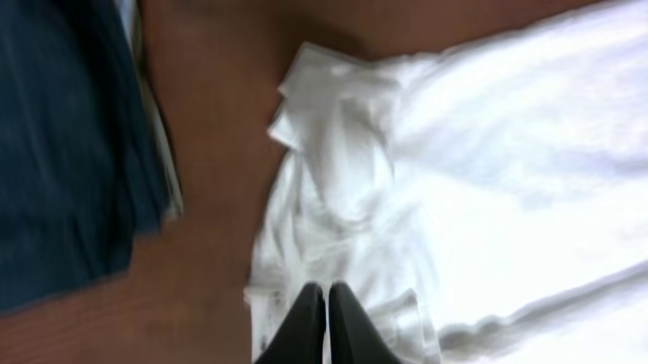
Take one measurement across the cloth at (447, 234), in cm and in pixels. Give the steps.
Physical size ≈ 24.9 cm
Opposite edges: (447, 51), (447, 344)
Size in the image = 344 - 51 = 293 px
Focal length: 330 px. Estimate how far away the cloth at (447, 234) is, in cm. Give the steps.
Depth = focal length · physical size / size in the image = 330 · 24.9 / 293 = 28.0 cm
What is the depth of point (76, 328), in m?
0.305
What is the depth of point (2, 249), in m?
0.233
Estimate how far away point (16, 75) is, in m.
0.198
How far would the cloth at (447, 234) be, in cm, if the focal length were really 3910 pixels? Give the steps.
Depth = focal length · physical size / size in the image = 3910 · 24.9 / 293 = 332.3 cm
